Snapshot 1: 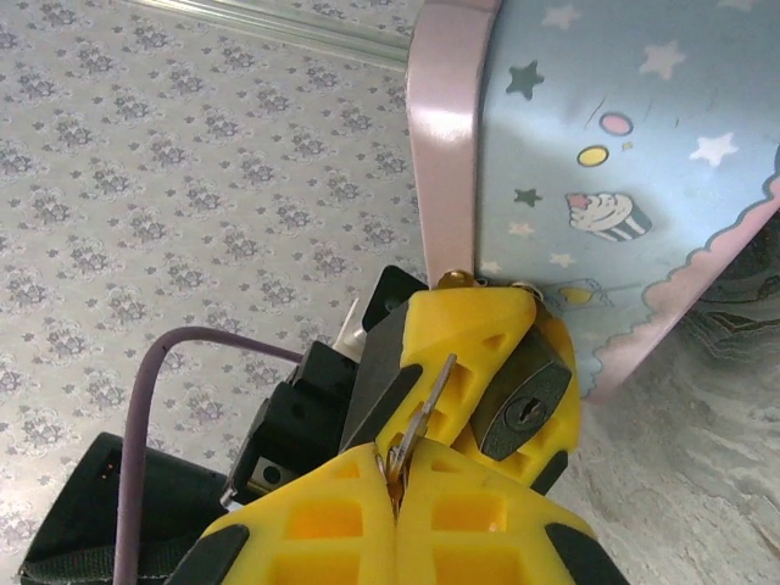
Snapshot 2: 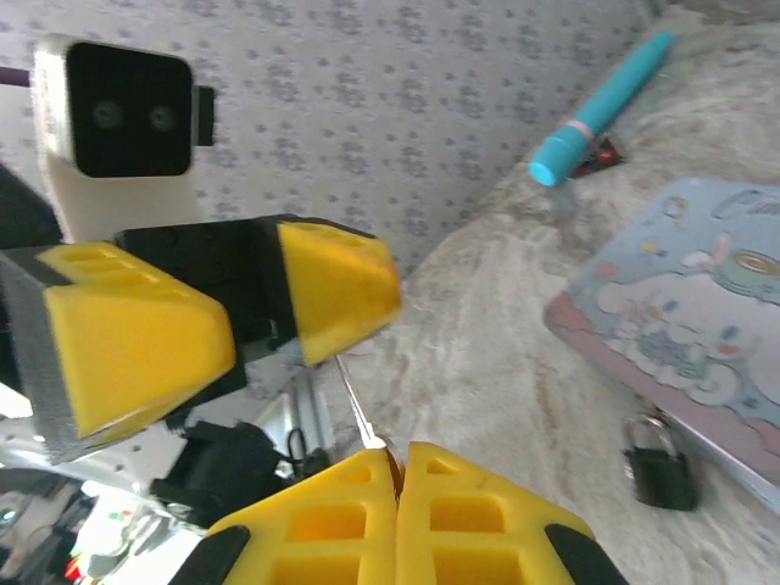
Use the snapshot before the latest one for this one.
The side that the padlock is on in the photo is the right.
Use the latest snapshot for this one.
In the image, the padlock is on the right.
